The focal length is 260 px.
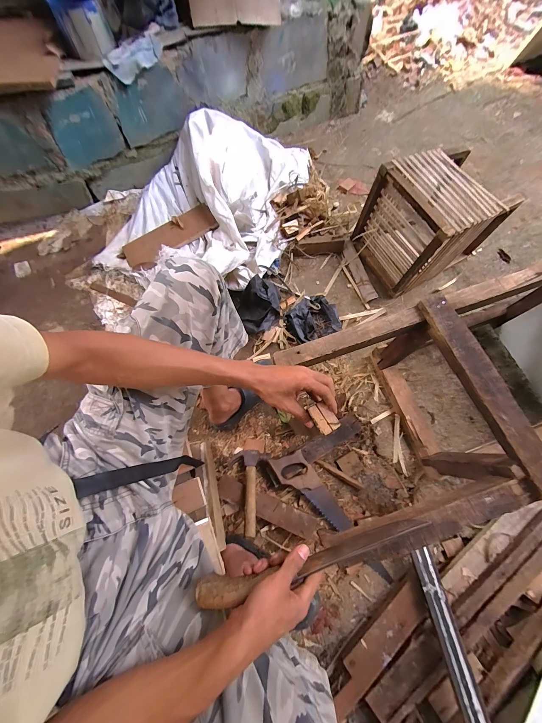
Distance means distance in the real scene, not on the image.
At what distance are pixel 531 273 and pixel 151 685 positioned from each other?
0.94 meters

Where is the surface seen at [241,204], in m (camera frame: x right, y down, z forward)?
(-0.109, -0.582, 0.955)

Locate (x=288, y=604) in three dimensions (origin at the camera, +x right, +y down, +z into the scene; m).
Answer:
(0.021, 0.293, 0.311)

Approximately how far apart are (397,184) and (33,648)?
44.25 inches

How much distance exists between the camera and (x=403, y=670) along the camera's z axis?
0.57 meters

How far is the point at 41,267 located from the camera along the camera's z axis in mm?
1052

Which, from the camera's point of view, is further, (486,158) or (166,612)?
(486,158)

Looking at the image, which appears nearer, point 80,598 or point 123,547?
point 80,598

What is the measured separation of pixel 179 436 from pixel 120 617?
0.25 meters

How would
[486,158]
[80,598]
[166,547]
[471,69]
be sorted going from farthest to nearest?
1. [471,69]
2. [486,158]
3. [166,547]
4. [80,598]

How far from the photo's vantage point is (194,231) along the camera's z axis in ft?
3.38

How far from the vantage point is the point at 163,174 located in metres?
1.09

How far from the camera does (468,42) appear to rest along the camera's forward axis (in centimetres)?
158.3

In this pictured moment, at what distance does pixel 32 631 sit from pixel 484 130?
2219 millimetres

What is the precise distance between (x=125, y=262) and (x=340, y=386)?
0.94m

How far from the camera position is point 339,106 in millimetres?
1355

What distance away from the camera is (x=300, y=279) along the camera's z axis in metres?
1.00

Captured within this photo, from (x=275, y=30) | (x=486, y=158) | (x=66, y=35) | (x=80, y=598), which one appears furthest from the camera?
(x=486, y=158)

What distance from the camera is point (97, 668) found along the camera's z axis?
31.6 centimetres

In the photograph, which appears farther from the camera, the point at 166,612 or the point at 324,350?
the point at 324,350

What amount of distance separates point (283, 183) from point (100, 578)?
4.213ft

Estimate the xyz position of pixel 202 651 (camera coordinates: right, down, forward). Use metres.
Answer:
(-0.078, 0.329, 0.292)

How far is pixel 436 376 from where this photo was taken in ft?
2.85
